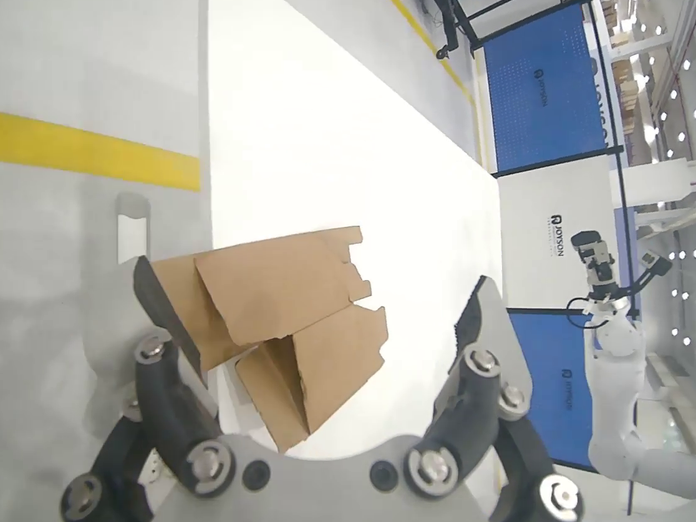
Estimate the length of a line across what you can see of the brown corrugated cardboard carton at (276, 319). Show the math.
Real size ≈ 14.7 cm
Opposite edges: (254, 243), (311, 432)
Size in the image = √((311 - 254)² + (432 - 243)²) = 197 px
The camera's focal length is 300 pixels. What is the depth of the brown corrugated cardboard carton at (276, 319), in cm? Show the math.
Distance from the camera = focal length · real size / size in the image = 300 · 14.7 / 197 = 22.4 cm
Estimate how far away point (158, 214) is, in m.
0.740
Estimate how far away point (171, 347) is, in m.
0.082
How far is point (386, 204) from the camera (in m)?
0.398
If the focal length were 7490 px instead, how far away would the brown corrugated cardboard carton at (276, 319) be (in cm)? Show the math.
Distance from the camera = focal length · real size / size in the image = 7490 · 14.7 / 197 = 558.9 cm
